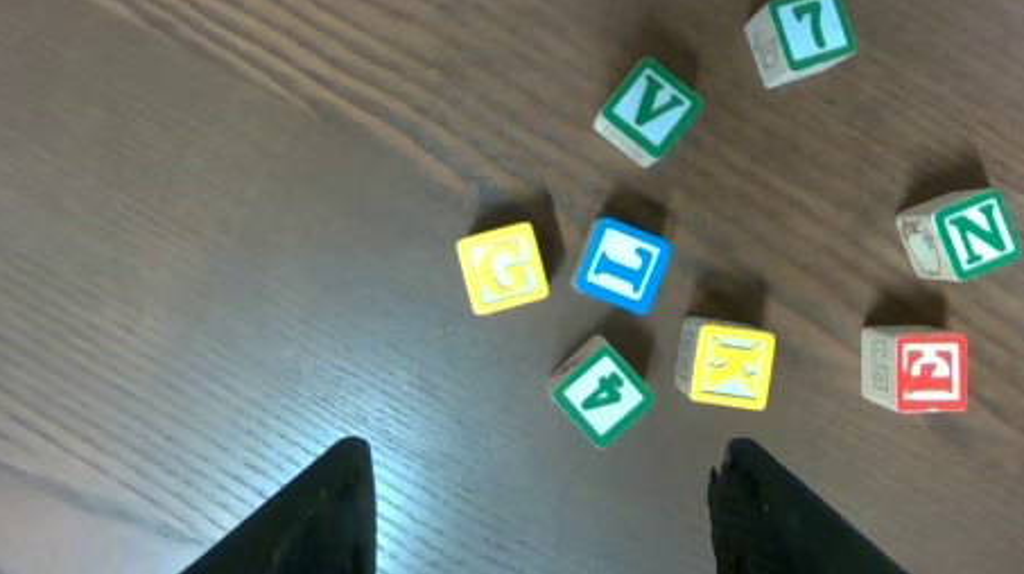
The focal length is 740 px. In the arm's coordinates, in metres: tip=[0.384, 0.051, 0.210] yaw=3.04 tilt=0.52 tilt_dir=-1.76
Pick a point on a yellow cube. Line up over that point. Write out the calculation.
Yellow cube: pixel (500, 263)
Spot straight below the gripper: (510, 331)
Offset right in the picture ≈ -0.005 m
Offset up in the picture ≈ 0.029 m
Picture right, in the arm's axes = (cos(yaw), sin(yaw)) = (cos(3.04), sin(3.04)) = (-0.995, 0.101)
Picture up, in the arm's axes = (-sin(yaw), cos(yaw)) = (-0.101, -0.995)
Move = offset right × picture right + offset up × picture up = -0.005 × (-0.995, 0.101) + 0.029 × (-0.101, -0.995) = (0.002, -0.029) m
Target = tip + move = (0.384, 0.051) + (0.002, -0.029) = (0.386, 0.022) m
Length of the move = √(0.002² + (-0.029)²) = 0.029 m
Lined up already (within 0.02 m)? 0.029 ≥ 0.02, so no
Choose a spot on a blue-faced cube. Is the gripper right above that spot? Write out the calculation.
Blue-faced cube: pixel (627, 256)
Spot straight below the gripper: (510, 331)
Offset right in the picture ≈ 0.044 m
Offset up in the picture ≈ 0.033 m
Picture right, in the arm's axes = (cos(yaw), sin(yaw)) = (cos(3.04), sin(3.04)) = (-0.995, 0.101)
Picture up, in the arm's axes = (-sin(yaw), cos(yaw)) = (-0.101, -0.995)
Move = offset right × picture right + offset up × picture up = 0.044 × (-0.995, 0.101) + 0.033 × (-0.101, -0.995) = (-0.047, -0.028) m
Target = tip + move = (0.384, 0.051) + (-0.047, -0.028) = (0.337, 0.023) m
Length of the move = √((-0.047)² + (-0.028)²) = 0.055 m
Lined up (within 0.02 m)? 0.055 ≥ 0.02, so no
